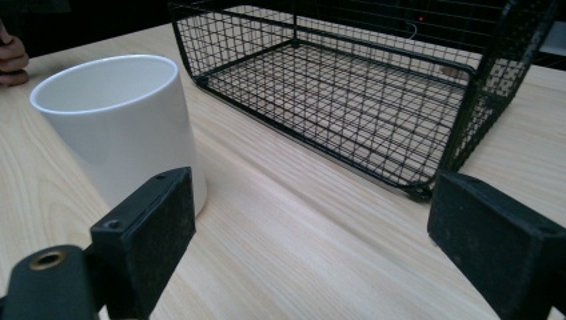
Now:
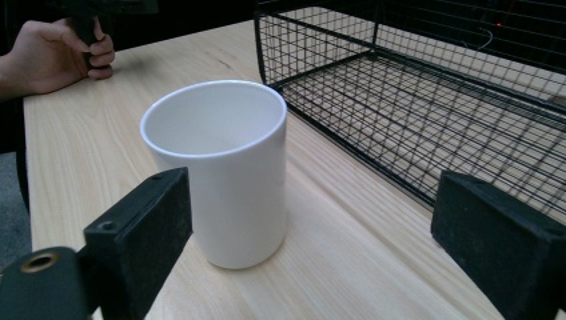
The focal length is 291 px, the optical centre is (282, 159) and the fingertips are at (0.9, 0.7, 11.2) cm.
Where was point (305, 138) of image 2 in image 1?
[229, 118]
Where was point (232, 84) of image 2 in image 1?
[130, 59]
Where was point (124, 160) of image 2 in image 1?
[43, 158]
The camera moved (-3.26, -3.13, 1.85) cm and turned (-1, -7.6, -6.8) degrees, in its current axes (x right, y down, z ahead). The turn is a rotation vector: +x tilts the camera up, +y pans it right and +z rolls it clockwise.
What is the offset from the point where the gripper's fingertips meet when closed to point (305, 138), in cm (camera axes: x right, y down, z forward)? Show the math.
Match in image 1: (229, 118)
Lens distortion: small
Without the rotation = (229, 118) rotated by (1, 7.6, 6.8) degrees = (273, 110)
Shift in x = 273 - 305 = -32 px
Pixels from centre = 273 - 282 = -9 px
Depth = (focal length · move right - pixels from centre · move ahead) / shift = (291 · (-3.26) - (-9) · 1.85) / (-32) = (-948.66 - (-16.65)) / (-32) = -932.01 / (-32) = 29.1 cm
Right of the camera = (x - centre x) · depth / focal length = (305 - 282) · 29.1 / 291 = 2.3 cm
Down from the camera = (y - centre y) · depth / focal length = (138 - 159) · 29.1 / 291 = -2.1 cm
From the fingertips = (right, down, depth) - fingertips = (2.3, -2.1, 29.1) - (0.9, 0.7, 11.2) = (1.4, -2.8, 17.9) cm
If I closed now, would that point be between the fingertips? no
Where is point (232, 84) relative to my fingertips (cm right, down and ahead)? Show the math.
Match in image 1: (130, 59)
Lens distortion: small
Without the rotation = (130, 59) rotated by (1, 7.6, 6.8) degrees = (188, 45)
Shift in x = 188 - 232 = -44 px
Pixels from centre = 188 - 282 = -94 px
Depth = (focal length · move right - pixels from centre · move ahead) / shift = (291 · (-3.26) - (-94) · 1.85) / (-44) = (-948.66 - (-173.9)) / (-44) = -774.76 / (-44) = 17.6 cm
Right of the camera = (x - centre x) · depth / focal length = (232 - 282) · 17.6 / 291 = -3.0 cm
Down from the camera = (y - centre y) · depth / focal length = (84 - 159) · 17.6 / 291 = -4.5 cm
From the fingertips = (right, down, depth) - fingertips = (-3.0, -4.5, 17.6) - (0.9, 0.7, 11.2) = (-3.9, -5.2, 6.4) cm
If I closed now, would that point be between the fingertips? no
